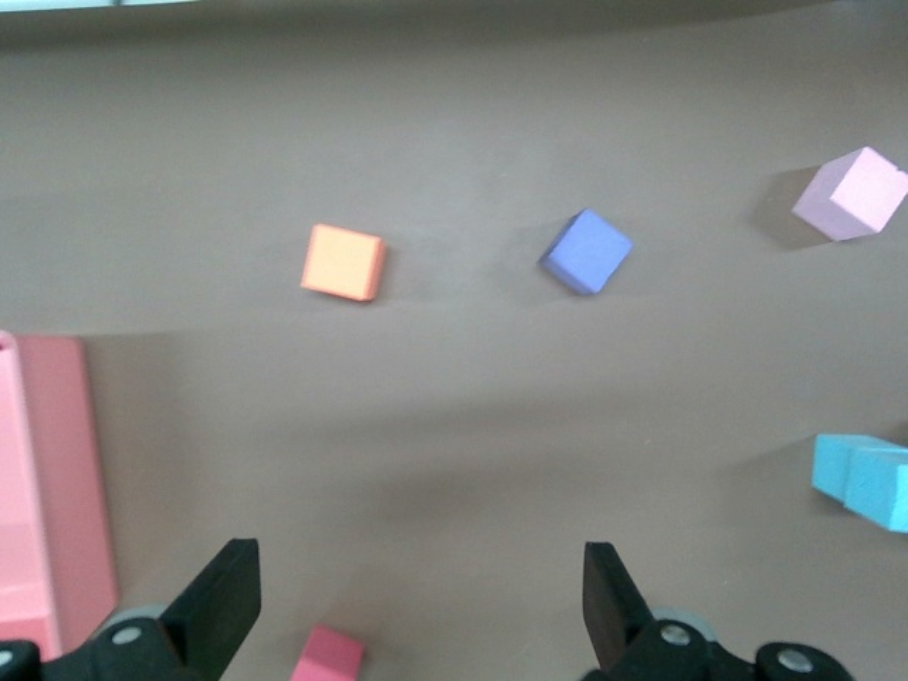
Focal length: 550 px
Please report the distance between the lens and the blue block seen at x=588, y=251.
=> 0.517 metres
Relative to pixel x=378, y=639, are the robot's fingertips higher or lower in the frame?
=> higher
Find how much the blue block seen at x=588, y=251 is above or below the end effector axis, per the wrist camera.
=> up by 0.120 metres
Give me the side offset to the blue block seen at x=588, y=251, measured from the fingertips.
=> right by 0.132 metres
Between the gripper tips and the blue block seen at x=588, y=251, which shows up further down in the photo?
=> the gripper tips
